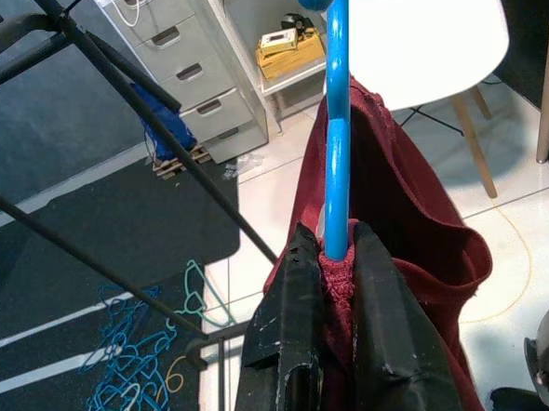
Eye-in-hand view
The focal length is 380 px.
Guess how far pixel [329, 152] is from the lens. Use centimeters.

Around 9.3 cm.

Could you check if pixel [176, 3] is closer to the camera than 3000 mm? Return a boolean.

true

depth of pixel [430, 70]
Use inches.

It's 35.1 in away.

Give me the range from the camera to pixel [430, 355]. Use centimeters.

Estimated at 6.0 cm.

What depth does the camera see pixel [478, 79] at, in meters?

0.794 m.

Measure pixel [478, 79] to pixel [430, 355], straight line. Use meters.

~0.893 m

